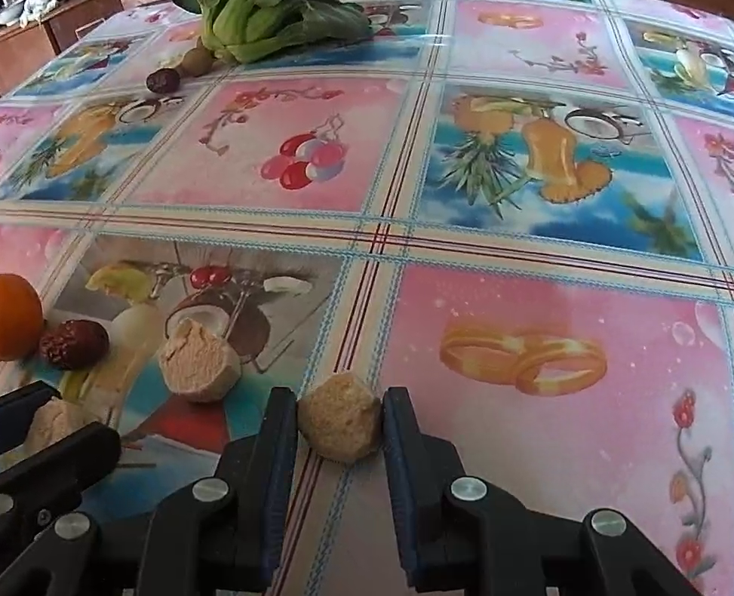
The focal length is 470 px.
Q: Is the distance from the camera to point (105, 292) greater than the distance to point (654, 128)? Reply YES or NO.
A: NO.
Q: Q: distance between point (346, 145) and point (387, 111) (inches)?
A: 1.4 inches.
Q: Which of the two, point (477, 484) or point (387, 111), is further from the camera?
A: Point (387, 111).
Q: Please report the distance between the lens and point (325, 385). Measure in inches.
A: 4.7 inches.
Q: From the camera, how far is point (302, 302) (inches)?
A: 6.0 inches.
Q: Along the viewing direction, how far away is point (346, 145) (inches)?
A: 8.1 inches.
